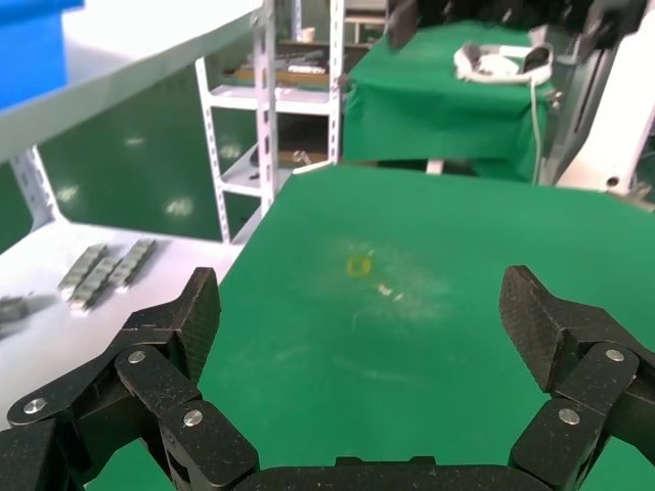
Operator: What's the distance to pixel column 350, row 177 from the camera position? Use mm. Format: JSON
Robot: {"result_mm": 772}
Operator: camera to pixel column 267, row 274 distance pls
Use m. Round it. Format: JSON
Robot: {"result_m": 0.55}
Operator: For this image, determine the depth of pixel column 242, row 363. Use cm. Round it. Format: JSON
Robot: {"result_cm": 44}
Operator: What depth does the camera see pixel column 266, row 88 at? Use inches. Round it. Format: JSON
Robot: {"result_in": 24}
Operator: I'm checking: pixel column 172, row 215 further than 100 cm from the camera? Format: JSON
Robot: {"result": true}
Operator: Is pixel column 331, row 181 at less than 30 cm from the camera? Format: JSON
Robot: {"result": false}
